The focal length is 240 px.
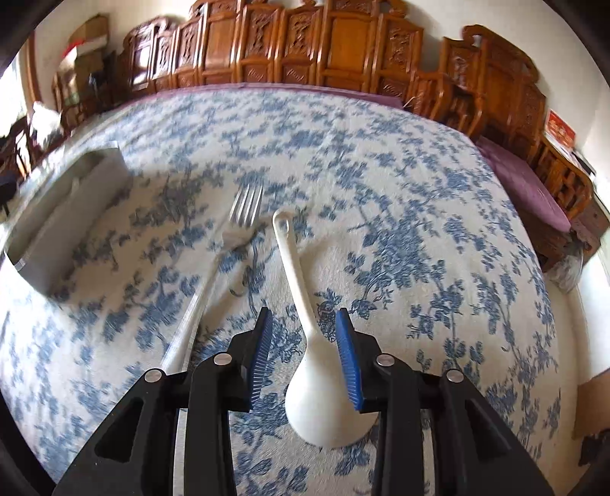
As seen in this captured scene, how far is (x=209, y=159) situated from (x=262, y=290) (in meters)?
0.205

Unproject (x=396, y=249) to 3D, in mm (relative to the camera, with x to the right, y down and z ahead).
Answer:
(80, -7, 193)

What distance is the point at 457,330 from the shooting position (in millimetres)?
149

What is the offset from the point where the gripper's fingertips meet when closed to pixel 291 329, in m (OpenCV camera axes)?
(-0.009, 0.010, 0.019)

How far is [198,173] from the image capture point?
0.248 meters

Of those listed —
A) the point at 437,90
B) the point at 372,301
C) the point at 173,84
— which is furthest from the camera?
the point at 173,84

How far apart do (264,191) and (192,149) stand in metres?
0.160

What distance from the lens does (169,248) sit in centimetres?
18.2

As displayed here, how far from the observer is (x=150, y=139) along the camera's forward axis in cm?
32.6

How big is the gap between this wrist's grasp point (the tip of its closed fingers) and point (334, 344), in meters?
0.030

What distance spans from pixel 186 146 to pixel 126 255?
0.667 feet

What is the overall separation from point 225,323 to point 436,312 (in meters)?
0.157

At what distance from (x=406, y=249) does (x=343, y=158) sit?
15.1cm

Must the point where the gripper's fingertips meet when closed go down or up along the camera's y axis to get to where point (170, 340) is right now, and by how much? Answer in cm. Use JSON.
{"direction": "down", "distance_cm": 2.1}

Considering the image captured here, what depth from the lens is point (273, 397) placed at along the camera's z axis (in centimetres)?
12.1

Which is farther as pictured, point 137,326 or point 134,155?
point 134,155

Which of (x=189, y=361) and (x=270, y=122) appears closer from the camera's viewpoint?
(x=189, y=361)

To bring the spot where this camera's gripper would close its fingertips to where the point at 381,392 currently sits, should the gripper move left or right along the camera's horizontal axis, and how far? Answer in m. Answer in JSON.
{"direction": "right", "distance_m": 0.023}

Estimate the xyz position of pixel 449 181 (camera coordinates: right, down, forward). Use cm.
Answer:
(20.5, -10.7, 27.3)

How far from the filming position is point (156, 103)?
49.8 centimetres

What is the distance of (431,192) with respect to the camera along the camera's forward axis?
250mm

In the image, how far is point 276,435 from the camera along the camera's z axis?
0.107 metres

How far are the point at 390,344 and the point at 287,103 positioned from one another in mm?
476

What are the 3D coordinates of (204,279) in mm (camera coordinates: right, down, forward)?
(-76, 16, 167)

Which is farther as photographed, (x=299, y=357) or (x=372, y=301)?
(x=372, y=301)

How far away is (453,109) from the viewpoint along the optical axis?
575mm

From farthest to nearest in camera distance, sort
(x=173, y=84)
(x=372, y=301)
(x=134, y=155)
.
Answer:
(x=173, y=84) > (x=134, y=155) > (x=372, y=301)
